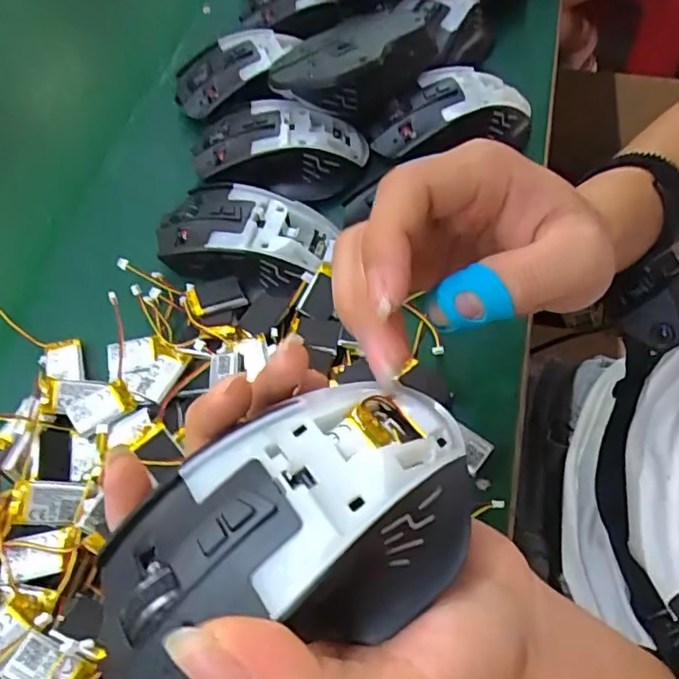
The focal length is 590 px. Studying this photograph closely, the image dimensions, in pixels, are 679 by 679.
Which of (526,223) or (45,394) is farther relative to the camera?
(45,394)

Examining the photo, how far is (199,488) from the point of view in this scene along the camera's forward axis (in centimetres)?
16.6

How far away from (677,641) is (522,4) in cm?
49.1

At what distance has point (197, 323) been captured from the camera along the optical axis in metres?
0.33

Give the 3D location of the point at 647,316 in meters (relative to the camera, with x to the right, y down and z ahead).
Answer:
(0.162, -0.012, 0.312)

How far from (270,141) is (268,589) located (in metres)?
0.30

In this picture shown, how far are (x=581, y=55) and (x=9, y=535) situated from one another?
4.557ft

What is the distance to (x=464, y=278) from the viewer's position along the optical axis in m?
0.20

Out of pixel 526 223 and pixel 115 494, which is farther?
pixel 526 223

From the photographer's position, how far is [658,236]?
304 mm

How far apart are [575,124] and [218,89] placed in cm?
89.8

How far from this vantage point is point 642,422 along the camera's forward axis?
39.1 cm

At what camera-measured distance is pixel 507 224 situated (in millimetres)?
218

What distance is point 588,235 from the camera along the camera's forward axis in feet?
0.67

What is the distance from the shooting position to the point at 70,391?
12.77 inches

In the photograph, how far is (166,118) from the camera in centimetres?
45.7

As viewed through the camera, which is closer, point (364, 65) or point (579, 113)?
point (364, 65)

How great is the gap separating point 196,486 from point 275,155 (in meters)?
0.26

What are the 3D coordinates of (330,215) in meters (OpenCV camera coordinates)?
(-0.006, -0.079, 0.379)

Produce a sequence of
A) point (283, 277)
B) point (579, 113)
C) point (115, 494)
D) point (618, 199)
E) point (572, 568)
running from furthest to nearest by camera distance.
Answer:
1. point (579, 113)
2. point (572, 568)
3. point (283, 277)
4. point (618, 199)
5. point (115, 494)

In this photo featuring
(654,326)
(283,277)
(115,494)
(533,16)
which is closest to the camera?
(115,494)

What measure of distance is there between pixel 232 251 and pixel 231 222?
19 millimetres

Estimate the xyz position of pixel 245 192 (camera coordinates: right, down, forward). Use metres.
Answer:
(-0.058, -0.090, 0.363)
